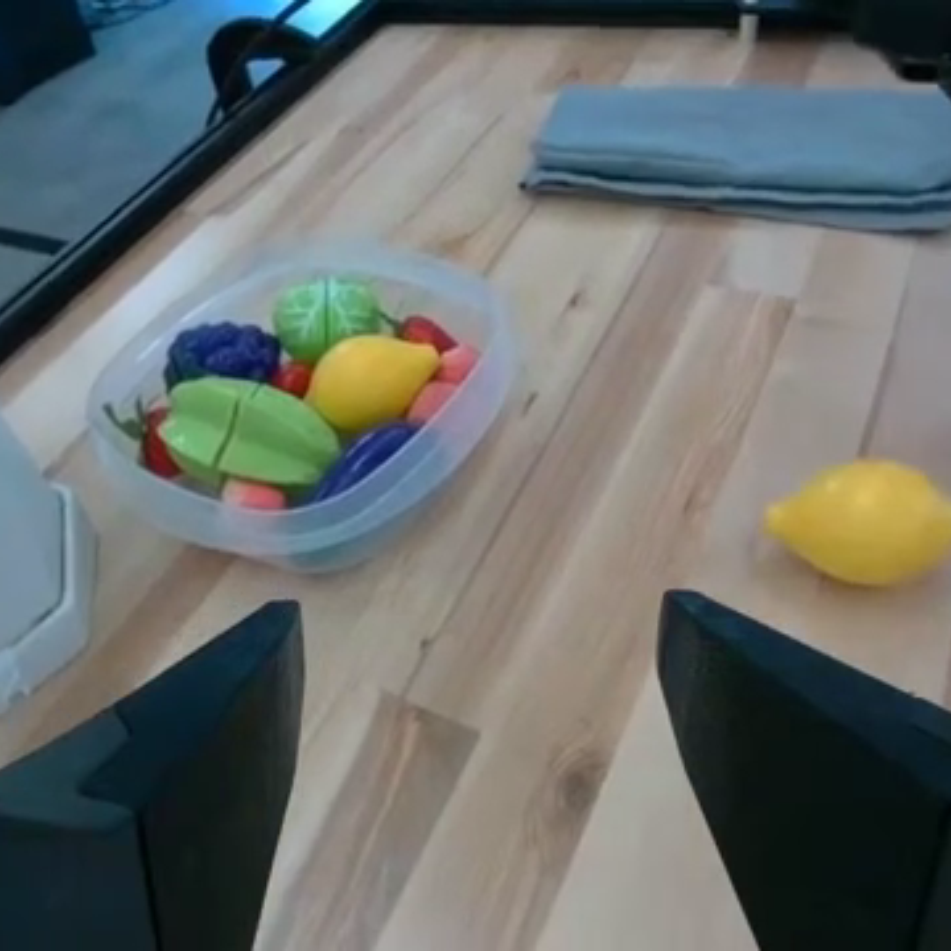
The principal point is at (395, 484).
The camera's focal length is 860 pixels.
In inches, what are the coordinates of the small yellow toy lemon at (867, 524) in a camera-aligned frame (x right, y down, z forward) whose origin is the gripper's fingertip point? (5.8, -0.2, 7.0)
